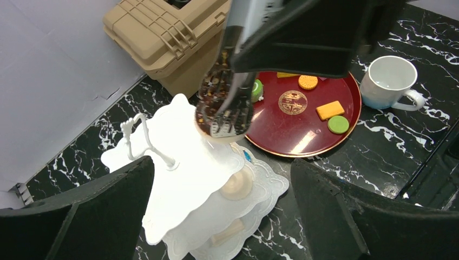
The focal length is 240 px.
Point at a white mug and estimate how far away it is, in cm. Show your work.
Pixel: (391, 75)
Edge pixels: (391, 107), (394, 55)
Size in pixels = sqrt((394 - 391)^2 + (107 - 55)^2) = 52 px
Actual size ≈ 10.9 cm
Distance = focal length * actual size / size in pixels = 240 * 10.9 / 52 = 50.3 cm
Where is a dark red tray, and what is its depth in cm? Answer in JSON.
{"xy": [289, 132], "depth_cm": 55.7}
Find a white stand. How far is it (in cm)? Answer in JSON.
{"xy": [217, 189], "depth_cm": 27.8}
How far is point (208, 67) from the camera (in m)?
0.62
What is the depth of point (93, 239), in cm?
8.1
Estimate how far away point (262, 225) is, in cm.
49.1
